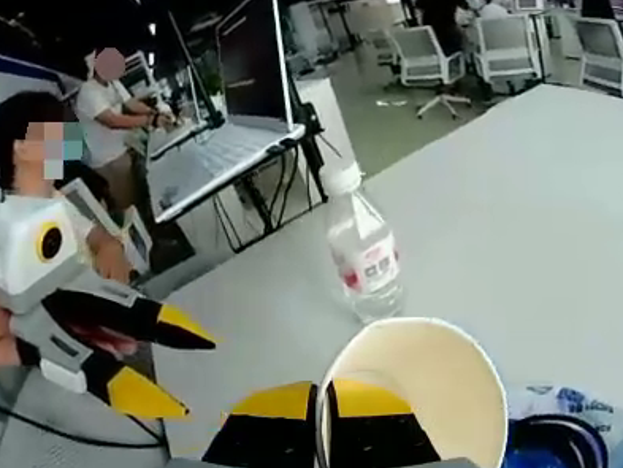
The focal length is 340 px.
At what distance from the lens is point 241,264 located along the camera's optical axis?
51.8cm

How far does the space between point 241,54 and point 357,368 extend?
0.612 meters

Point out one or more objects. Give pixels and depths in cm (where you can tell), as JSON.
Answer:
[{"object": "red label", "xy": [363, 248], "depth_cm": 26.8}, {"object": "coiled black cable", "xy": [574, 465]}]

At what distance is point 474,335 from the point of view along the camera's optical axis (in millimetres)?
280

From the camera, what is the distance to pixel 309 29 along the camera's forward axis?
485.8 centimetres

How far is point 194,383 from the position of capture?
0.345 metres

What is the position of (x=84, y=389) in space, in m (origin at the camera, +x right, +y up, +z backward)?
(-0.136, -0.093, -0.151)

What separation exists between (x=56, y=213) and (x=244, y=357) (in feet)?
0.844

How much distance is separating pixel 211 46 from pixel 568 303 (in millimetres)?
5226

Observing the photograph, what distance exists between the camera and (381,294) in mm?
295

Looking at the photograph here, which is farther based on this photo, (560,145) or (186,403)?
(560,145)

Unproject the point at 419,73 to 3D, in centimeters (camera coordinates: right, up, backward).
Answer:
(98.4, 146.2, -270.2)

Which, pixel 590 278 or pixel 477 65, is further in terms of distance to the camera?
pixel 477 65

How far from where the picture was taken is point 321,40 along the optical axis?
4.947m

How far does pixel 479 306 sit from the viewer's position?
0.999ft

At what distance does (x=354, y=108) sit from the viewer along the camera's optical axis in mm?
4011

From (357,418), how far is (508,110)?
33.47 inches

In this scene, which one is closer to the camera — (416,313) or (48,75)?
(416,313)
